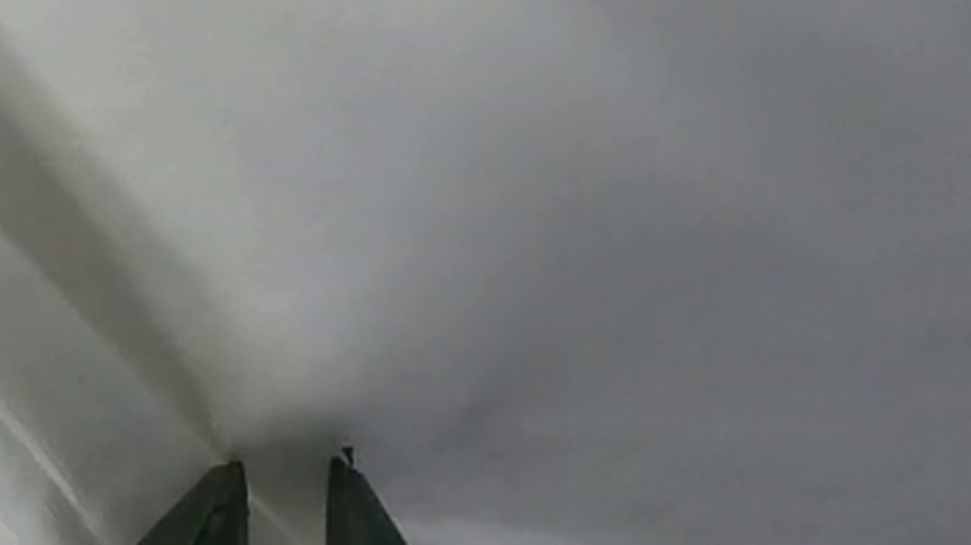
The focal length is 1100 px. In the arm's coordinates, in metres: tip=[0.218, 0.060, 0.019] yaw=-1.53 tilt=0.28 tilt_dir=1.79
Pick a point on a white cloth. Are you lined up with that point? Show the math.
White cloth: pixel (630, 112)
Spot straight below the gripper: (306, 427)
Offset right in the image ≈ 0.032 m
Offset up in the image ≈ 0.065 m
Image right, in the arm's axes = (cos(yaw), sin(yaw)) = (cos(-1.53), sin(-1.53)) = (0.041, -0.999)
Image up, in the arm's axes = (-sin(yaw), cos(yaw)) = (0.999, 0.041)
Move = offset right × image right + offset up × image up = 0.032 × (0.041, -0.999) + 0.065 × (0.999, 0.041) = (0.066, -0.029) m
Target = tip + move = (0.218, 0.060) + (0.066, -0.029) = (0.284, 0.031) m
Distance to move = √(0.066² + (-0.029)²) = 0.072 m
Lined up (within 0.02 m)? 0.072 ≥ 0.02, so no
